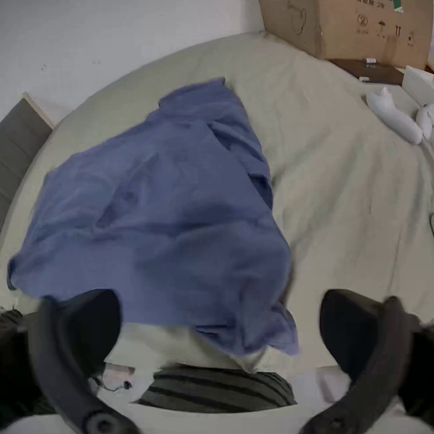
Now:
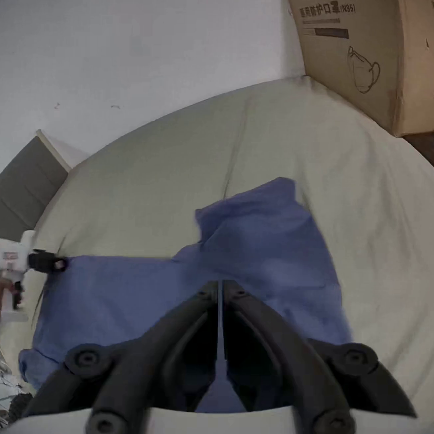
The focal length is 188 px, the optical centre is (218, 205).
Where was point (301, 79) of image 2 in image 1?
[258, 33]
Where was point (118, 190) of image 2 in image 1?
[103, 115]
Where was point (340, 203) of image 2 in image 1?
[256, 86]
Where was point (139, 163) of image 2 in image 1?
[120, 96]
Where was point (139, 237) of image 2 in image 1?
[119, 128]
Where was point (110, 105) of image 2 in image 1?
[93, 61]
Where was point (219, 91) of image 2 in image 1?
[188, 45]
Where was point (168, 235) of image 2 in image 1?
[141, 120]
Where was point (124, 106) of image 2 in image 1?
[106, 62]
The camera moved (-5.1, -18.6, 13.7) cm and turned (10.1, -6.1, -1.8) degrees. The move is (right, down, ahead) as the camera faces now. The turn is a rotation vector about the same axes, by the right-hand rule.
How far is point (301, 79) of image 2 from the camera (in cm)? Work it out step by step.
Match in image 1: (258, 33)
Lens distortion: too large to triangulate
Depth by eye ≈ 62.4 cm
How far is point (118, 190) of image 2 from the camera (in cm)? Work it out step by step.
Match in image 1: (103, 115)
Lens distortion: too large to triangulate
Depth by eye ≈ 48.5 cm
